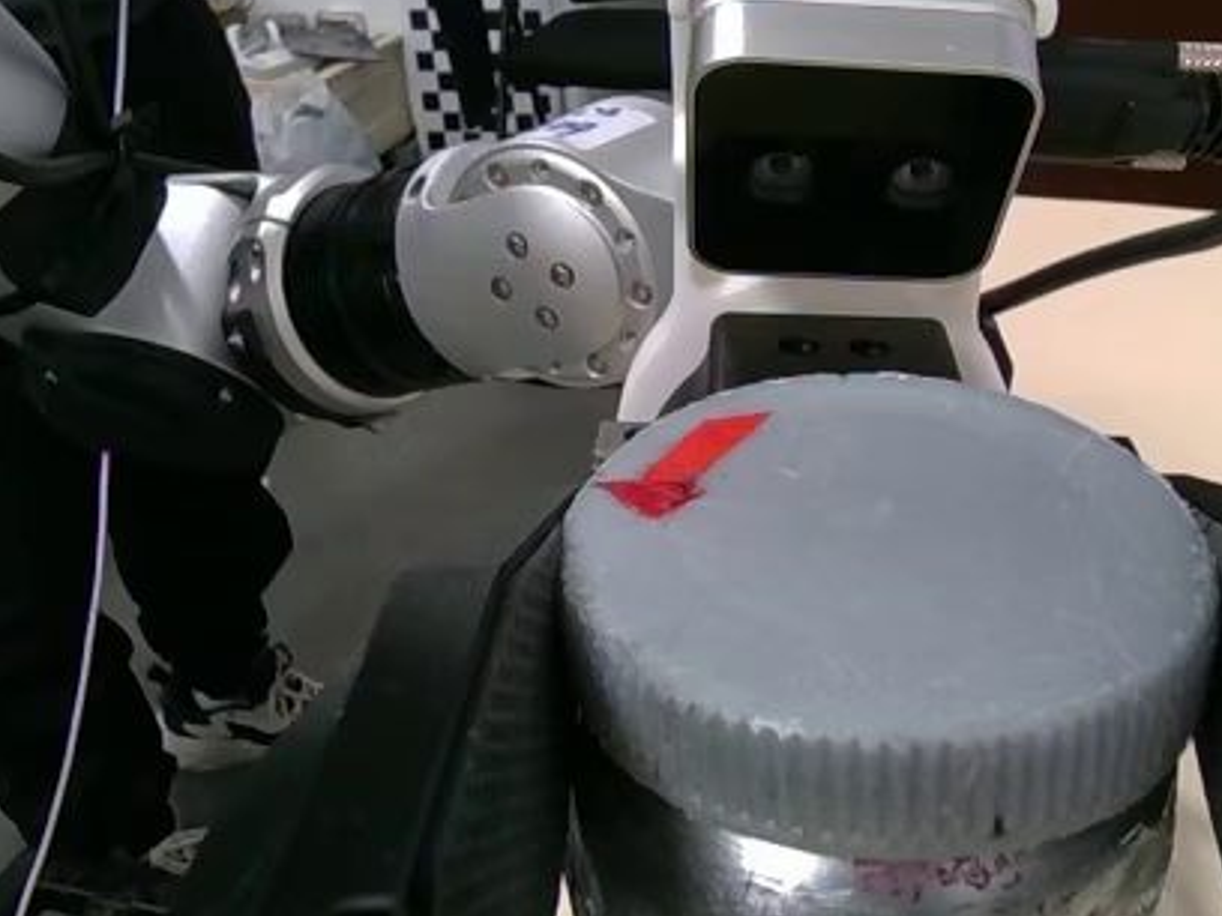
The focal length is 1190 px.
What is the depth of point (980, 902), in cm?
7.7
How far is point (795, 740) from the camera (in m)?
0.071
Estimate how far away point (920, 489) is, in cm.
9.4
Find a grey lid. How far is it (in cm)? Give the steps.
Location: (917, 624)
Endpoints: (567, 615), (1214, 615)
Apparent span = 1214 - 567 = 647 px
Physical span ≈ 4.5 cm
Distance = focal length * physical span / apparent span = 1190 * 4.5 / 647 = 8.3 cm
